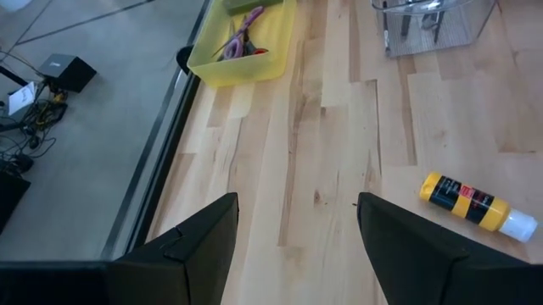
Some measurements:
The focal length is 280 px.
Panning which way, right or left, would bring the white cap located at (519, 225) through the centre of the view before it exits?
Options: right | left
right
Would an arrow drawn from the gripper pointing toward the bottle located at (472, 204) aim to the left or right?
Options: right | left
right
